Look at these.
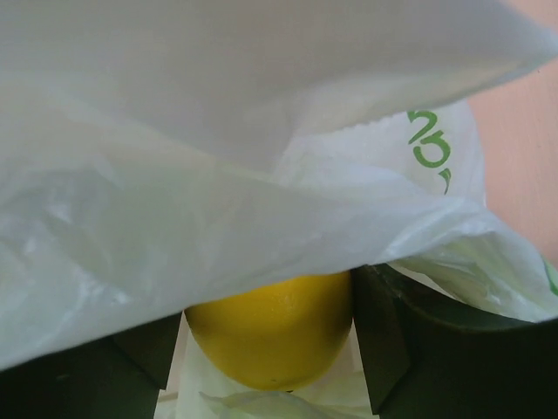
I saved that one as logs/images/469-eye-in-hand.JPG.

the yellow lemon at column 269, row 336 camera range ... 10.9 centimeters
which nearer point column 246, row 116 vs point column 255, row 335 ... point column 255, row 335
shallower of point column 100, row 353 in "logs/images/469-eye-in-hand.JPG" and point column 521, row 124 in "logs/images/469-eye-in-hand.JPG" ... point column 100, row 353 in "logs/images/469-eye-in-hand.JPG"
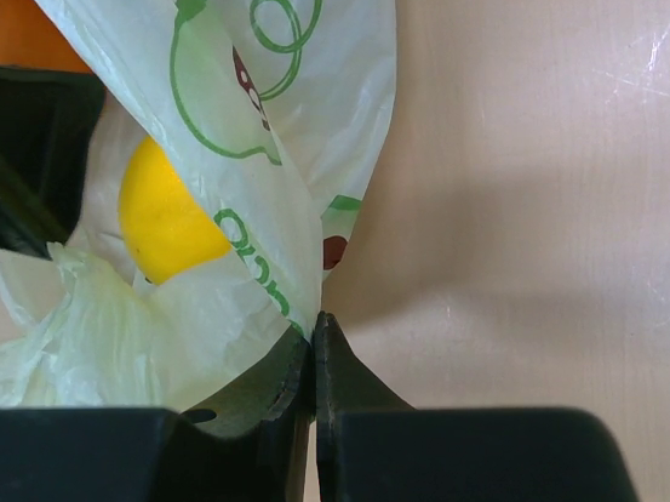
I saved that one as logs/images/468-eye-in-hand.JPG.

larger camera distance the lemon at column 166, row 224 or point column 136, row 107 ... the lemon at column 166, row 224
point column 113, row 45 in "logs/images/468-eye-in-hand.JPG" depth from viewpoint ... 10.4 centimeters
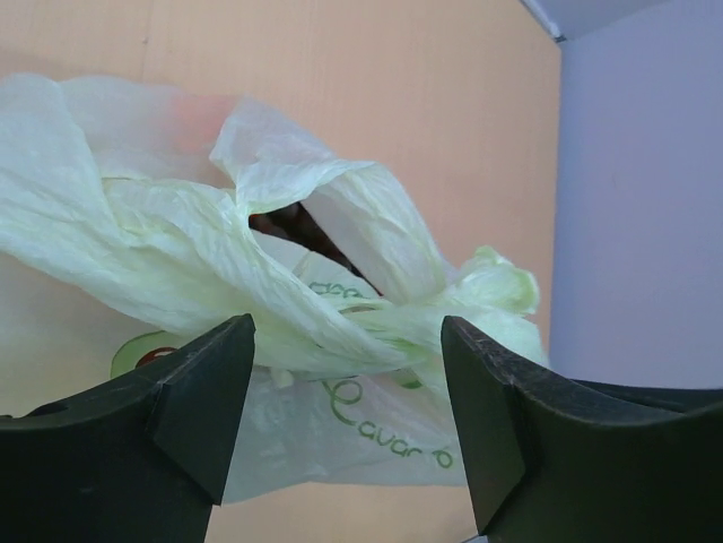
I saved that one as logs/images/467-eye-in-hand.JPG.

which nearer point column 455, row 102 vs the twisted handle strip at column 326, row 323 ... the twisted handle strip at column 326, row 323
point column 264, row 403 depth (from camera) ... 21.8 centimeters
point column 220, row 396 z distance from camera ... 12.2 centimeters
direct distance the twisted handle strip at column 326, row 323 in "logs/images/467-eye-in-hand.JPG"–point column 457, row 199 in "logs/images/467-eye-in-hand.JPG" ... 37.8 centimeters
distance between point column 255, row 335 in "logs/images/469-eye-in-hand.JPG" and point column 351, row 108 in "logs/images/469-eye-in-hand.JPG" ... 11.2 centimeters
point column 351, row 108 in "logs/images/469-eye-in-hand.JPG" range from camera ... 16.3 centimeters
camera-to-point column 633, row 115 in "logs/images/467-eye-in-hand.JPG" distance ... 64.0 centimeters
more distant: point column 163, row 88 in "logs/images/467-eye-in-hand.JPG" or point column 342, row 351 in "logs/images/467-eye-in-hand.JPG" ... point column 163, row 88 in "logs/images/467-eye-in-hand.JPG"
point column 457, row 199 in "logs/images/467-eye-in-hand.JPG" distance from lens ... 51.1 centimeters
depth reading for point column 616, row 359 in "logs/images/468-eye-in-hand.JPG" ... 16.4 centimeters
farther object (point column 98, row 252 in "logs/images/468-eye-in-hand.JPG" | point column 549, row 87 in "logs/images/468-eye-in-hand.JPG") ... point column 98, row 252 in "logs/images/468-eye-in-hand.JPG"
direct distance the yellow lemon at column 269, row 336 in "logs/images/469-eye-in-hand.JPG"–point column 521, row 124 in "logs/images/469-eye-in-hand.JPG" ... 18.0 centimeters
